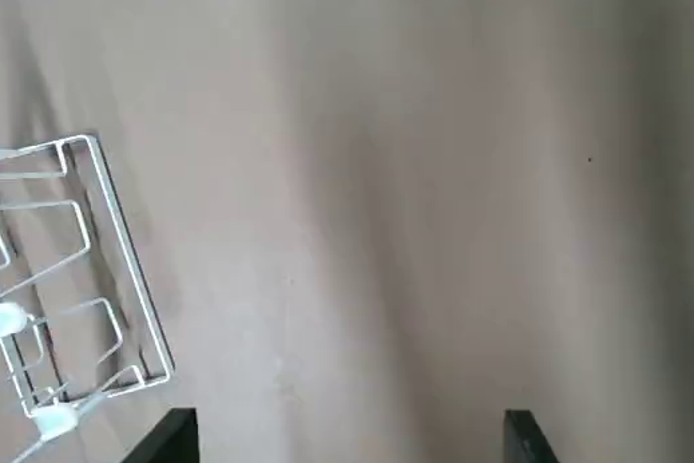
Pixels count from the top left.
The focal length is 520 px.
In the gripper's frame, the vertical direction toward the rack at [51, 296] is down.
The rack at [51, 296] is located 0.421 m from the end effector's fingertips.
